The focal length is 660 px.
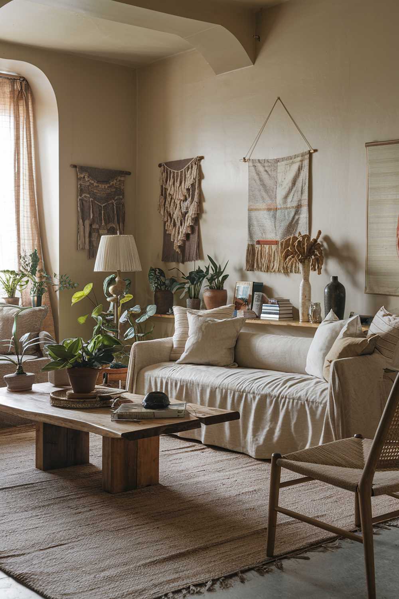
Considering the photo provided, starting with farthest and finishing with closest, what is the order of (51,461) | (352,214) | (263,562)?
1. (352,214)
2. (51,461)
3. (263,562)

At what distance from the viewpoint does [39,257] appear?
6262mm

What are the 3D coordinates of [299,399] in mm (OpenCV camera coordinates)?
(578, 578, 3838)

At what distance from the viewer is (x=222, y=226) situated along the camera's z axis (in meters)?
5.77

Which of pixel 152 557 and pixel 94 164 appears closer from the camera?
pixel 152 557

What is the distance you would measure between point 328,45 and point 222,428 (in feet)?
9.37

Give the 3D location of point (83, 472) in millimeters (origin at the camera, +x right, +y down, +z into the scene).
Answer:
(-651, 966, 3699)

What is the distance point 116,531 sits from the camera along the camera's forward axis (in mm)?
2869

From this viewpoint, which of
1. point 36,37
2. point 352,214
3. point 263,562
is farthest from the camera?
point 36,37

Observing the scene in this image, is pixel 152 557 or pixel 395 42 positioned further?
pixel 395 42

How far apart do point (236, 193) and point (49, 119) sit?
6.45 feet

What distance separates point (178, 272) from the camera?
6223 mm

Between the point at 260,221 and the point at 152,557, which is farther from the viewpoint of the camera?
the point at 260,221

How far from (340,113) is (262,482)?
107 inches

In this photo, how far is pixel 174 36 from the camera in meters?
5.60

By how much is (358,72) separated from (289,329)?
194 centimetres

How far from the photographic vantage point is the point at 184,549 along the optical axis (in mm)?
2684

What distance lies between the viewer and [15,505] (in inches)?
125

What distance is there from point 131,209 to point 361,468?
4688mm

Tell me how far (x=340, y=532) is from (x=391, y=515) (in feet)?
0.70

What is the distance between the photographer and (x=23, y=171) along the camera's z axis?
629cm

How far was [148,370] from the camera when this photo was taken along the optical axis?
484 cm

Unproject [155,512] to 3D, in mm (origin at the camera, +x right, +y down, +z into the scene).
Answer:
(-208, 1002, 3115)
